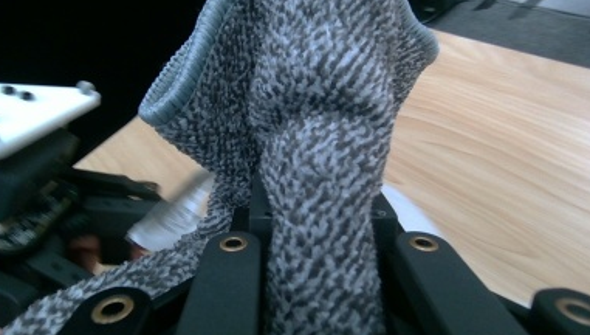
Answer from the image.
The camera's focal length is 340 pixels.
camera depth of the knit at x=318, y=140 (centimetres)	7.1
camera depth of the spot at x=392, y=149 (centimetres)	29.7
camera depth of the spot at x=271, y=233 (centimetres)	7.5
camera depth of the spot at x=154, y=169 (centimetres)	35.1
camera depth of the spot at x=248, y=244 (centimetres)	7.2
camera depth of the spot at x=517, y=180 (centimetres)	25.6
